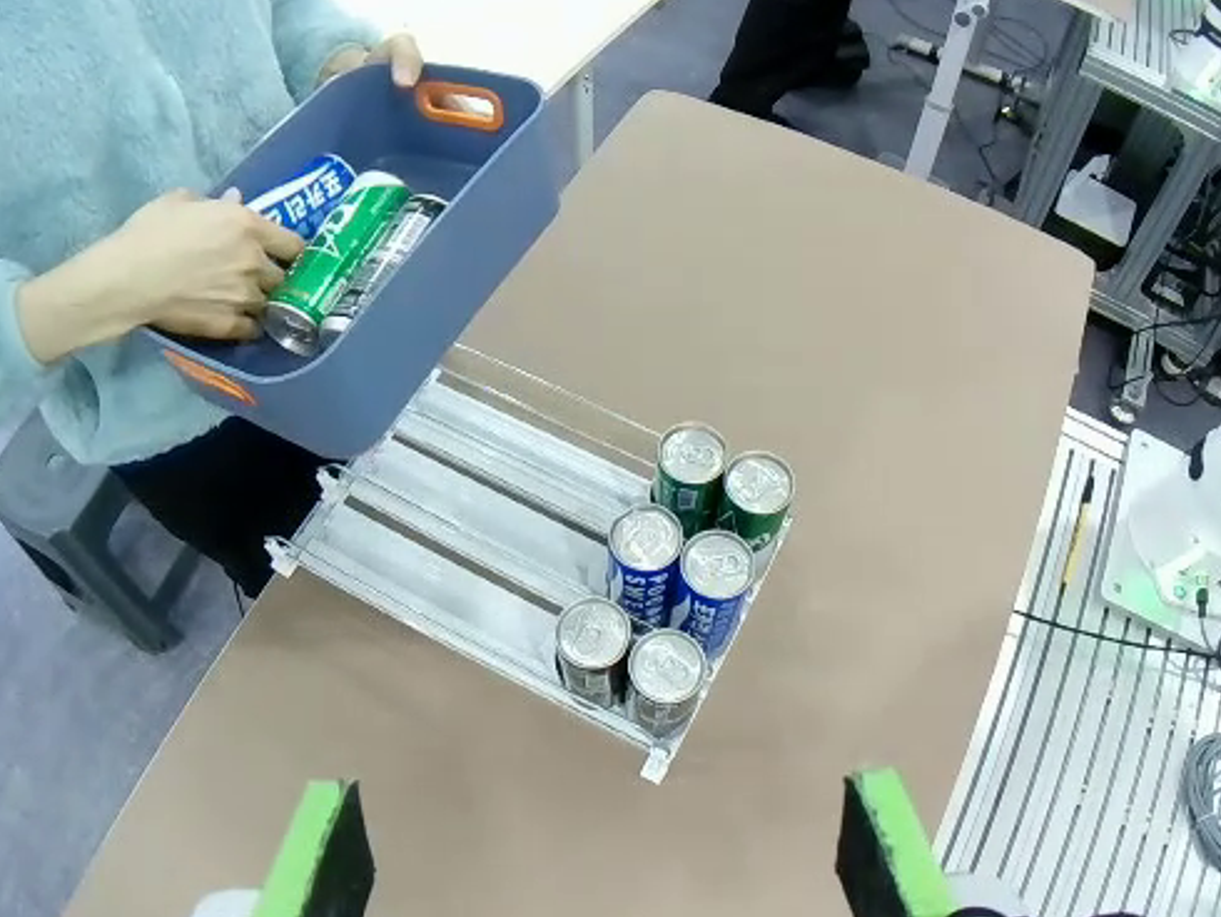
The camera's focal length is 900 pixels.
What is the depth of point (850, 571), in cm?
75.7
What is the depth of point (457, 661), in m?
0.72
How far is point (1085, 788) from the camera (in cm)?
79.3
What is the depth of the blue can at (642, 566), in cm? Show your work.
True span ≈ 4.4 cm
Opposite edges: (611, 566), (676, 566)
Apparent span = 676 - 611 = 65 px
Depth = focal length · true span / apparent span = 900 · 4.4 / 65 = 60.9 cm
